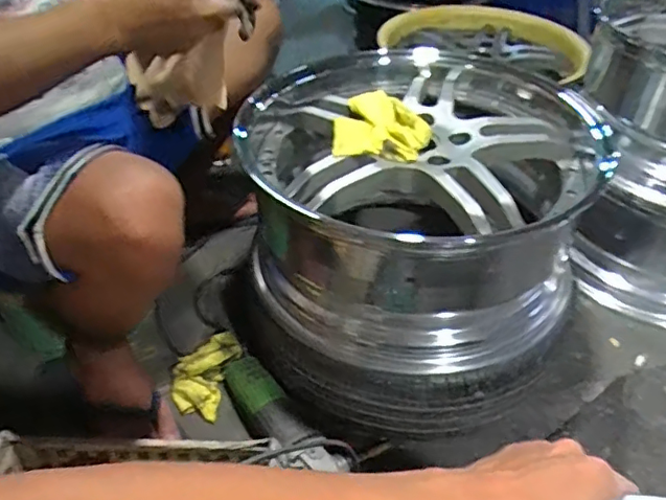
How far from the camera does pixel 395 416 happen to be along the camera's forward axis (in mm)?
815

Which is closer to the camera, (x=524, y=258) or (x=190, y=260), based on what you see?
(x=524, y=258)

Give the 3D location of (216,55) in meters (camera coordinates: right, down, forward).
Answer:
(-0.139, -0.232, 0.715)

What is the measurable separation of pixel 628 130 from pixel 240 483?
95.6cm

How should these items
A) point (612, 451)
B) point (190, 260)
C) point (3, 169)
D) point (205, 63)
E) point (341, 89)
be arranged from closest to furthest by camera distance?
point (3, 169) → point (205, 63) → point (612, 451) → point (341, 89) → point (190, 260)

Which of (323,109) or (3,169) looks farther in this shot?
(323,109)

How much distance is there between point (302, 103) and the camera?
97.1 cm

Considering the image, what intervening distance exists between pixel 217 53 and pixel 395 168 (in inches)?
10.25

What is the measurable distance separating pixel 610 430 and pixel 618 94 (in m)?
0.548

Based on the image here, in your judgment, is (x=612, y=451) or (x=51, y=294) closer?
(x=51, y=294)

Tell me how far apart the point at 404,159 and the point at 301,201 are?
0.477 feet

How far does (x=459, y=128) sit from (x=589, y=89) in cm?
34.4

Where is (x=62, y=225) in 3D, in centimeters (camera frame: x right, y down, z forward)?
(-27.0, -2.5, 59.8)

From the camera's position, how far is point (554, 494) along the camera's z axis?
13.95 inches

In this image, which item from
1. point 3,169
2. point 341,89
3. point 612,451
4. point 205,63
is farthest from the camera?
point 341,89

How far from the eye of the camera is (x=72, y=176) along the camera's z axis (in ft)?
1.987

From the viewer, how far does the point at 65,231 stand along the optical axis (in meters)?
0.598

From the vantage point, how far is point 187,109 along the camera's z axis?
87.4cm

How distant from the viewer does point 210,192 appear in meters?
1.187

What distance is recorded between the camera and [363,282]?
803 millimetres

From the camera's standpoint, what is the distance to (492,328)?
0.774 metres

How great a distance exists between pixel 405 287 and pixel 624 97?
0.577m

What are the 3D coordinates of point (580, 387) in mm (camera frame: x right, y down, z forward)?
(392, 217, 947)
